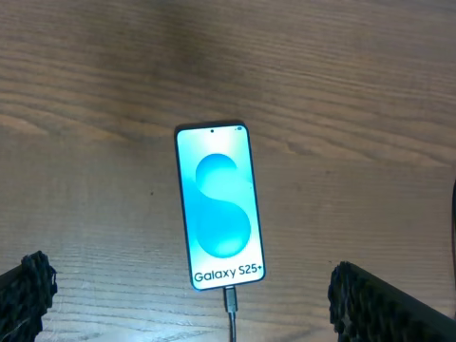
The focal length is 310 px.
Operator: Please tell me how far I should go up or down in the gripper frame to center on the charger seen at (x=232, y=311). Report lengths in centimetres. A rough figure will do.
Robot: 18 cm down
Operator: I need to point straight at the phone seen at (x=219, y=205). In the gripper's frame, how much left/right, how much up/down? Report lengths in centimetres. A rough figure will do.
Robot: 3 cm right, 9 cm down
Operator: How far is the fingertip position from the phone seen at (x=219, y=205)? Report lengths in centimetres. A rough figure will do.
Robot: 21 cm
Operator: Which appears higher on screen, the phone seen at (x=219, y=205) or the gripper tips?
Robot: the phone seen at (x=219, y=205)
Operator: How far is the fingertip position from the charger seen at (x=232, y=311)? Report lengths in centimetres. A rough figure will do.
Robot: 23 cm
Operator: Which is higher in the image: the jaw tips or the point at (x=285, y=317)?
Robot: the jaw tips
